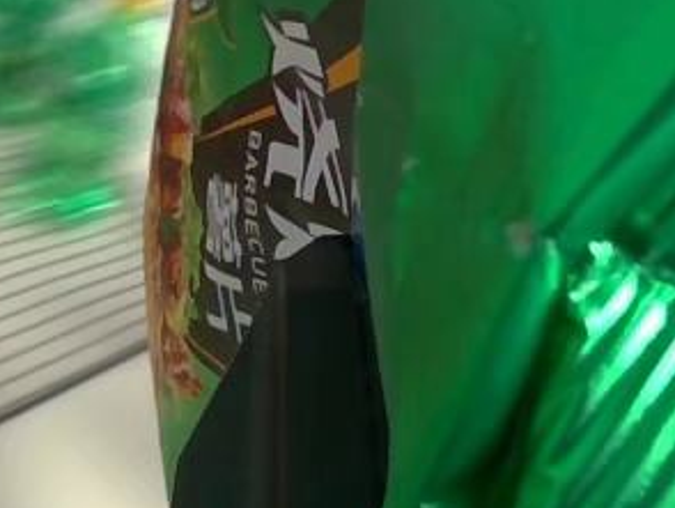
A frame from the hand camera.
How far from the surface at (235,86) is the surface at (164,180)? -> Just about 38 mm.
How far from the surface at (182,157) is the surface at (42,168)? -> Just about 401 mm.
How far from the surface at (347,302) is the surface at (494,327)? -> Just about 20 mm.
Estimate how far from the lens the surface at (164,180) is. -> The surface at (164,180) sits about 159 mm away.
